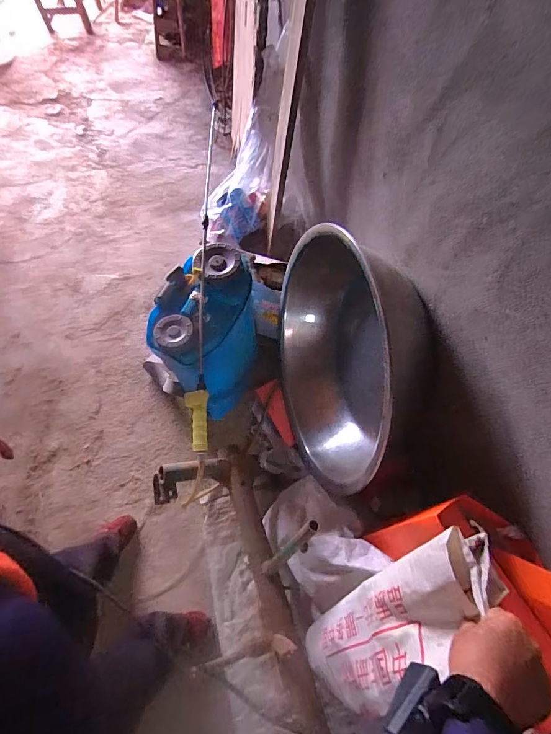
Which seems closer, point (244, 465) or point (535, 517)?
point (535, 517)

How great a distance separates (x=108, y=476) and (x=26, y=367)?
0.513m

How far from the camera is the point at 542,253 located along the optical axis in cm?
51.4

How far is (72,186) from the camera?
1.805m

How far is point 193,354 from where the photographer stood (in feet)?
2.954

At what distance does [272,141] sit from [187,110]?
3.215ft

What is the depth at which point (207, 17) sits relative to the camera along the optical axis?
2153 mm

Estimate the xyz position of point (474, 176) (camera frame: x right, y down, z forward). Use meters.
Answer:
(0.320, -0.307, 0.614)

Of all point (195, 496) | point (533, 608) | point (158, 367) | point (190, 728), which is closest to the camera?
point (533, 608)

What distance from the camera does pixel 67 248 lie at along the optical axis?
5.296ft

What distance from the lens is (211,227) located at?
145.4cm

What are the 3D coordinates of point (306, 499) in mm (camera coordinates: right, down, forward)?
(77, 325, 938)

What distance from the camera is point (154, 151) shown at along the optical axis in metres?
1.868

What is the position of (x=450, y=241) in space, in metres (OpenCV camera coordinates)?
(0.318, -0.228, 0.693)

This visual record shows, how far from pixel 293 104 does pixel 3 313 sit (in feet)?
4.258

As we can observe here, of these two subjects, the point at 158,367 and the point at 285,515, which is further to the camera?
the point at 158,367

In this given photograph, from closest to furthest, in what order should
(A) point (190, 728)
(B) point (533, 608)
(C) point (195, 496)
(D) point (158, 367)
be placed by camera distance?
(B) point (533, 608) < (A) point (190, 728) < (C) point (195, 496) < (D) point (158, 367)

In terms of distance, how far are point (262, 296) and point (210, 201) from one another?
21.55 inches

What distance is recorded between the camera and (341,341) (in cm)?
105.6

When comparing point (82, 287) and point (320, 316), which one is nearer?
point (320, 316)

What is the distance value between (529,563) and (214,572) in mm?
783

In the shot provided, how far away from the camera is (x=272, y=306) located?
1260 mm

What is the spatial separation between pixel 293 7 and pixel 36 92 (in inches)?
68.53
